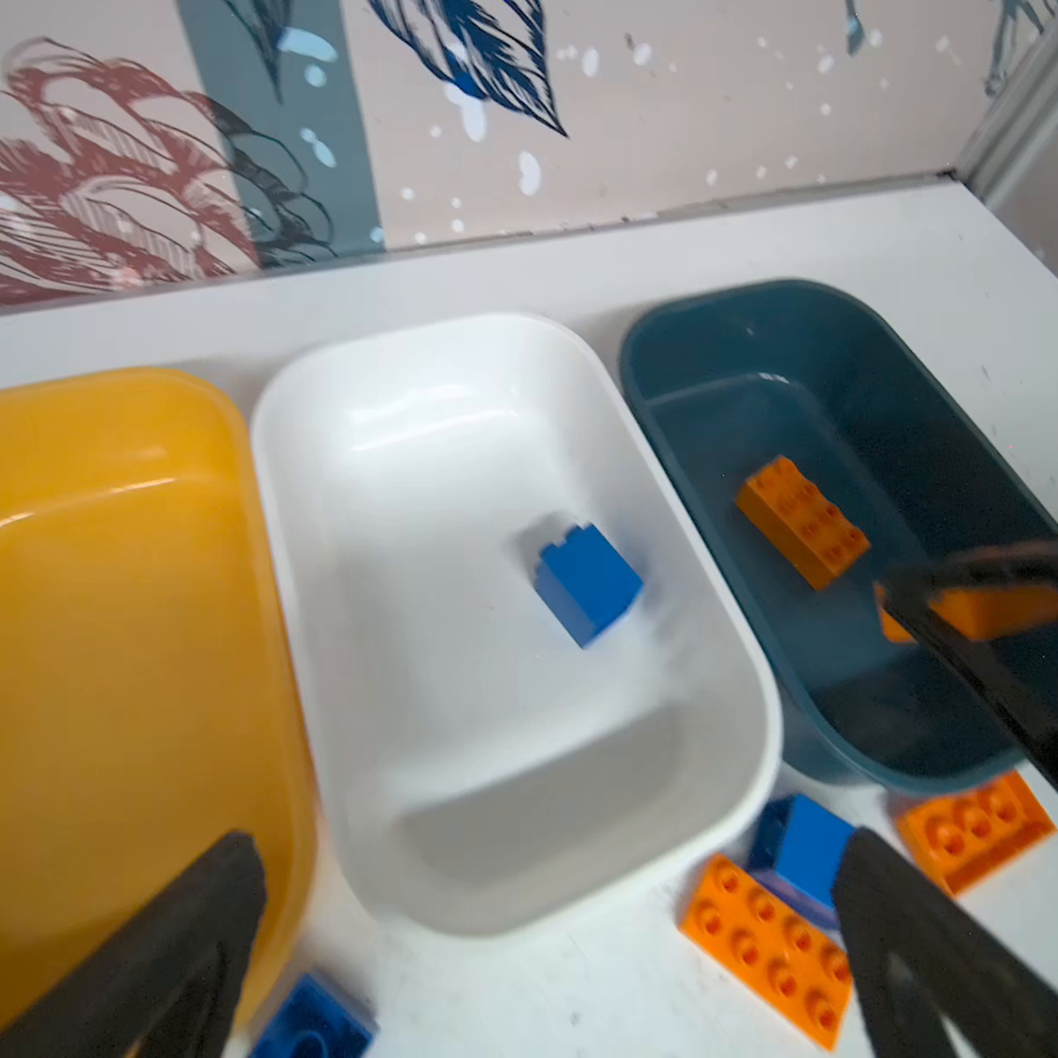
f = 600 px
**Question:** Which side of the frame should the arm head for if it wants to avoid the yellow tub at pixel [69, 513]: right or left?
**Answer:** right

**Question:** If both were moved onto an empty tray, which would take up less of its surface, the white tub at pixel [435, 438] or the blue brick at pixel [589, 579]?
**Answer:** the blue brick

